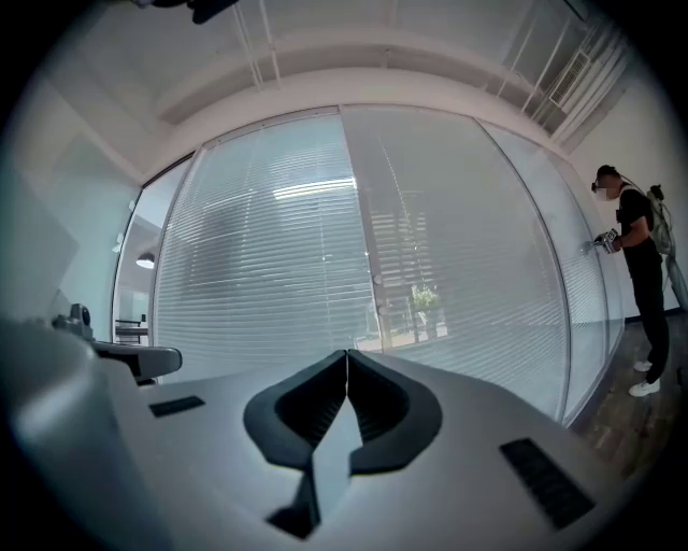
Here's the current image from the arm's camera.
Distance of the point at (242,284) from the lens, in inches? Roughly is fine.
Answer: Roughly 23 inches.
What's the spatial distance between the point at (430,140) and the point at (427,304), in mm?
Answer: Around 972 millimeters.
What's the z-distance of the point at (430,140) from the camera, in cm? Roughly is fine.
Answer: 76 centimeters or so.
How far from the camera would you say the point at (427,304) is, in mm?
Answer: The depth is 535 millimeters.
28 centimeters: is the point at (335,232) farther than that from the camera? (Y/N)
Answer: Y
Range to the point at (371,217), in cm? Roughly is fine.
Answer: Its depth is about 63 centimeters.
